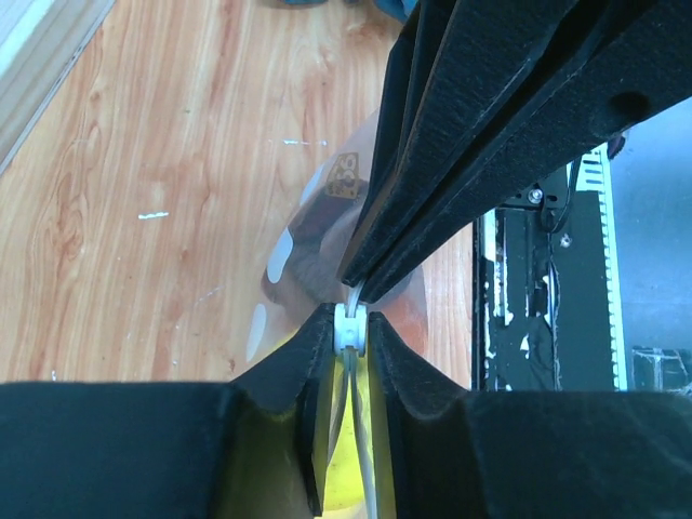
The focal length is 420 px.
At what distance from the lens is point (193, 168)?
15.48 inches

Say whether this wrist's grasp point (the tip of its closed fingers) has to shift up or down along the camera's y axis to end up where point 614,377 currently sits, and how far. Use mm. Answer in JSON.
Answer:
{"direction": "down", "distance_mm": 84}

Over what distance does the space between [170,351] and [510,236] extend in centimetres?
32.4

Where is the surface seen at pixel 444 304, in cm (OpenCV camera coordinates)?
(8.3, 3.7, 38.1)

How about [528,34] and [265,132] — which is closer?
[528,34]

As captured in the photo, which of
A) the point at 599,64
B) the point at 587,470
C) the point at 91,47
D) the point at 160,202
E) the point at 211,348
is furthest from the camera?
the point at 91,47

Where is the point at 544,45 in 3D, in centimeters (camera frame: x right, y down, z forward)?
(3.3, -3.8, 7.2)

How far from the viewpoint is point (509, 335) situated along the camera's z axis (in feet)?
1.243

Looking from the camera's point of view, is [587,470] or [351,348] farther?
[351,348]

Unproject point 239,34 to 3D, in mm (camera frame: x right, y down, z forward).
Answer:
(-116, -234, 427)

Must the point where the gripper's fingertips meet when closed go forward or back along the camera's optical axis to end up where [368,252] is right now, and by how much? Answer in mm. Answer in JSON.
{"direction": "back", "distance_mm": 37}

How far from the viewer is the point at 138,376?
1.151 ft

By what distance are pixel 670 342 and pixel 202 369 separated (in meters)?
0.421

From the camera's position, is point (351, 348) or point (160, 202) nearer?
point (351, 348)

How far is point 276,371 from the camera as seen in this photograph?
0.087 m

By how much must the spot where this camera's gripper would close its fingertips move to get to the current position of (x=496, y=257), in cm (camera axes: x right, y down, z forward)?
(13.6, -2.4, 24.6)

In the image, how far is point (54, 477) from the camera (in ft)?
0.098

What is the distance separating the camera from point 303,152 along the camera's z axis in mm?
404

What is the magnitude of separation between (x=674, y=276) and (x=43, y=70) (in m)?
0.618

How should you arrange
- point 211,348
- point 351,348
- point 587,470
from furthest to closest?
point 211,348, point 351,348, point 587,470

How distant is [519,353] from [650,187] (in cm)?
22.0

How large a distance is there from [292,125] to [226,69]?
9.0cm

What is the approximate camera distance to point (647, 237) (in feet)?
1.332

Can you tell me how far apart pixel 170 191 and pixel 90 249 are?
85 millimetres

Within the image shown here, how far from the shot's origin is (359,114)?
1.366 ft

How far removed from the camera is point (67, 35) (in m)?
0.389

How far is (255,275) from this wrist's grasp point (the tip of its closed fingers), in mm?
242
